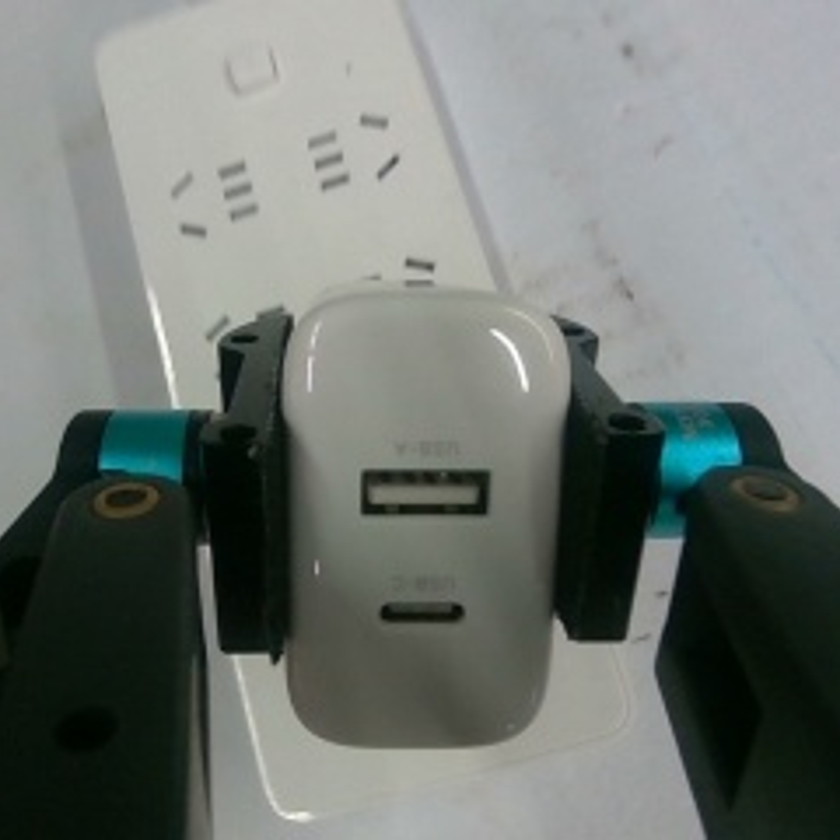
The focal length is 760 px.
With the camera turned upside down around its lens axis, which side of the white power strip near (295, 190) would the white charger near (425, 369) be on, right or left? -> Left
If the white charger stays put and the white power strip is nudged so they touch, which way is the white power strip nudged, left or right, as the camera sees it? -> Right
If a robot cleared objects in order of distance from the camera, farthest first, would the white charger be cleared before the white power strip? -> No
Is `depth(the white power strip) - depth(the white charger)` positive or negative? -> Positive
